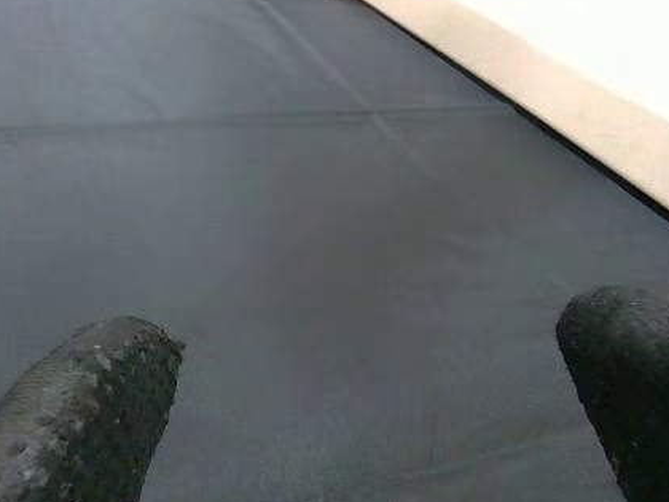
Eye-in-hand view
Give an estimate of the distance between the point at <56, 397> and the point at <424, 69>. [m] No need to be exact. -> 0.37m
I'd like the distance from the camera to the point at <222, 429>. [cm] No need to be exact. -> 18cm
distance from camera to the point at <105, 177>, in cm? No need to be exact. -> 26cm
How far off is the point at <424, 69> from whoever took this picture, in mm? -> 406mm
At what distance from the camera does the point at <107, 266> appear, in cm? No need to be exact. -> 22cm
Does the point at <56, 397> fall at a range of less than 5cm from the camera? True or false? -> false
